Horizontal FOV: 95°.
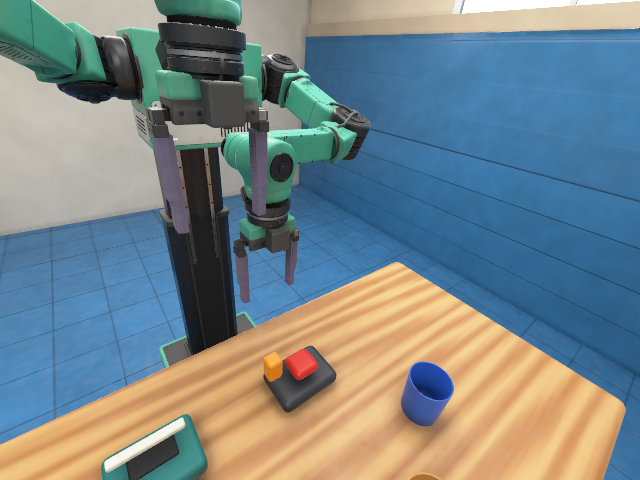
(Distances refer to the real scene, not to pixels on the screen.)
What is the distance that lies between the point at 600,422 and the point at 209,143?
95.8 centimetres

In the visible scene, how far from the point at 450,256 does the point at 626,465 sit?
4.557 feet

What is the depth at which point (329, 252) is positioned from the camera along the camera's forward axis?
7.950 ft

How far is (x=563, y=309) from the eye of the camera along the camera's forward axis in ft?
5.899

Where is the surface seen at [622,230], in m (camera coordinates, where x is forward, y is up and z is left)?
(1.503, 0.049, -1.563)

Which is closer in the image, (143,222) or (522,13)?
(522,13)

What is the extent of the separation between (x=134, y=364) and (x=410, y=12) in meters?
2.841

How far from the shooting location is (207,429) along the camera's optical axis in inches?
18.74

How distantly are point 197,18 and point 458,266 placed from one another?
2403 millimetres

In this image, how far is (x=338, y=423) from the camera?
50.2 cm

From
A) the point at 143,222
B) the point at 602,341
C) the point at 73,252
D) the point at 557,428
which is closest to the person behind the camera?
the point at 557,428

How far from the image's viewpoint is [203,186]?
0.878m

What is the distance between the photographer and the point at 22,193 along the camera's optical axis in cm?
219.9

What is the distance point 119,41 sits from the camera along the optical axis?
0.509 meters

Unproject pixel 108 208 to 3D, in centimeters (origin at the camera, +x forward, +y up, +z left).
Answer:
(258.9, 28.0, 188.3)

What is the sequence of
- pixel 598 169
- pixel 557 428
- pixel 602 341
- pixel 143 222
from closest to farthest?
1. pixel 557 428
2. pixel 598 169
3. pixel 602 341
4. pixel 143 222

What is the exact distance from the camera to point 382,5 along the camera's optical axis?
2.282 meters

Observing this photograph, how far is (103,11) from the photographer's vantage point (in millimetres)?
2038

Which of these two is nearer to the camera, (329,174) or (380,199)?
(380,199)

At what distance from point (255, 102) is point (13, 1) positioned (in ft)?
1.080

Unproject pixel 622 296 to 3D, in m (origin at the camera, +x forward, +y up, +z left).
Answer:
(1.568, -0.305, -1.631)

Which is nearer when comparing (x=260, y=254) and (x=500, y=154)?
(x=500, y=154)

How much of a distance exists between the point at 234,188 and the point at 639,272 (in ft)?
10.583
